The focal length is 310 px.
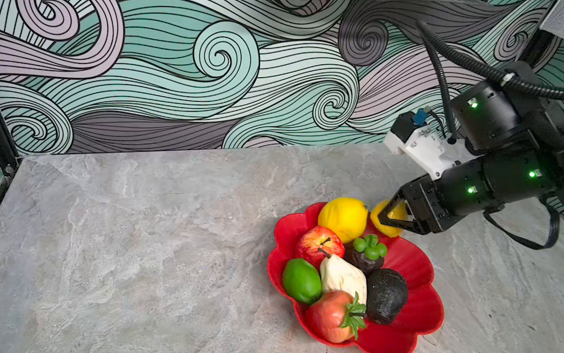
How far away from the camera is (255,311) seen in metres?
0.44

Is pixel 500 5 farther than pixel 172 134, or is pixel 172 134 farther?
pixel 500 5

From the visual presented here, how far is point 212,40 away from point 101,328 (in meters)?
0.51

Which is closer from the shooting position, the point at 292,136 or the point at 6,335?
the point at 6,335

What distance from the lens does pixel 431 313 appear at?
43.8cm

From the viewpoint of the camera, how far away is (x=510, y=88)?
329 millimetres

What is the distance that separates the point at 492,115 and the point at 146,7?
1.812 ft

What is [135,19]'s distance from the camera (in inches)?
22.01

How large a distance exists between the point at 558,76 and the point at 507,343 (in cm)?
64.7

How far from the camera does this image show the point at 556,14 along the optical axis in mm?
733

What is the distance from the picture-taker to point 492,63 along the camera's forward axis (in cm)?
86.6

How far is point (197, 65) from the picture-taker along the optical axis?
2.101 feet

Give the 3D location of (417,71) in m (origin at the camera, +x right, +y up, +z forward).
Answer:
(0.325, 0.236, 0.816)

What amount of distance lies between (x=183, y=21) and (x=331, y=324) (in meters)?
0.55

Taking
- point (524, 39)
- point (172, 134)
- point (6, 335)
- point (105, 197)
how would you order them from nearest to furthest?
point (6, 335) < point (105, 197) < point (172, 134) < point (524, 39)

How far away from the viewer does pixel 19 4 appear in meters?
0.49

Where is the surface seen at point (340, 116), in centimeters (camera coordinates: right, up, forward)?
(14.2, 14.0, 82.2)
